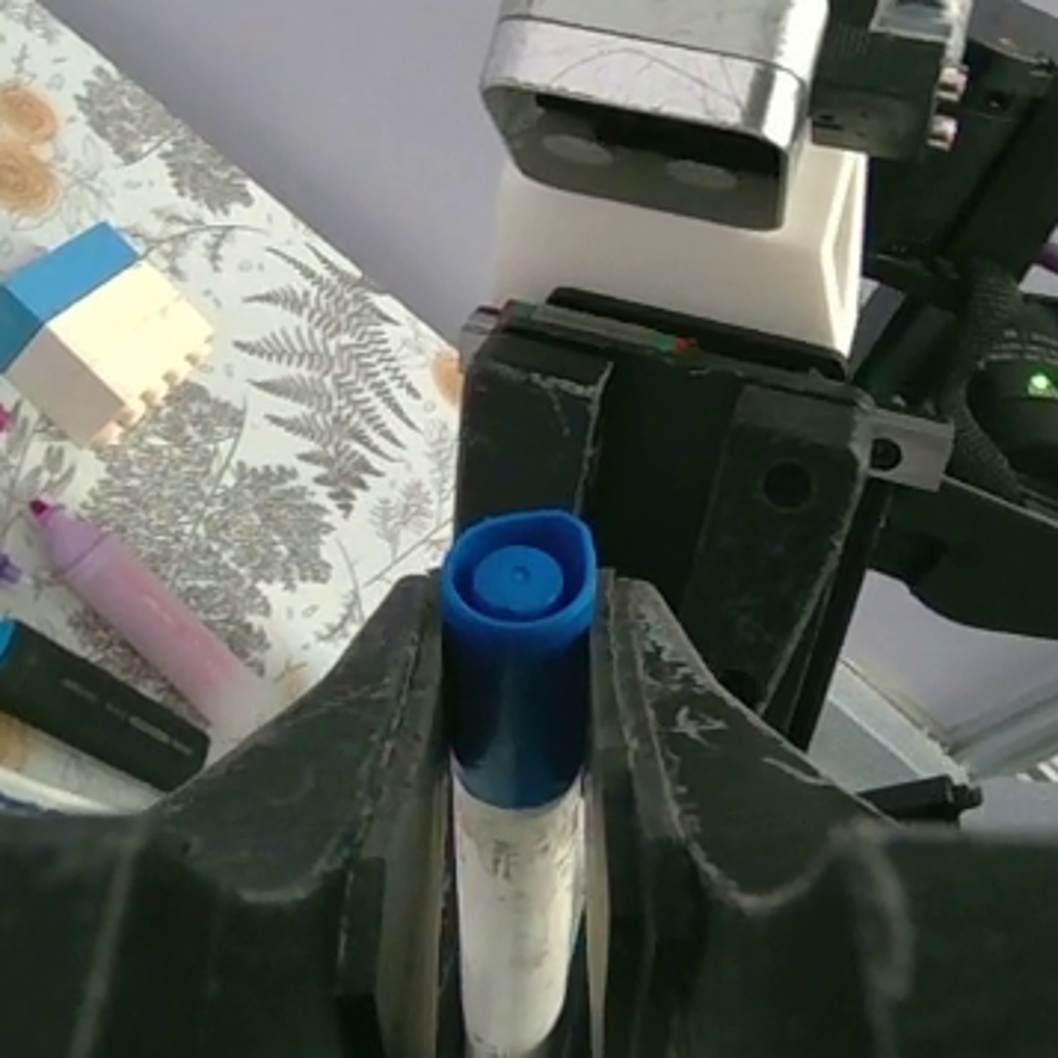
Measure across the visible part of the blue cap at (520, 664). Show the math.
Real span ≈ 3.0 cm
Endpoints: (520, 514), (520, 807)
Apparent span = 807 − 514 = 293 px
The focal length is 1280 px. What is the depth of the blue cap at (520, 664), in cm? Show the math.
Depth = focal length × real span ÷ apparent span = 1280 × 3.0 ÷ 293 = 13.1 cm
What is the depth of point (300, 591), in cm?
49.1
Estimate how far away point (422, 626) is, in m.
0.121
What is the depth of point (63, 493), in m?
0.437
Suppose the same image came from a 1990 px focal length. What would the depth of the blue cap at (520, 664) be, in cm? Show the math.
Depth = focal length × real span ÷ apparent span = 1990 × 3.0 ÷ 293 = 20.4 cm
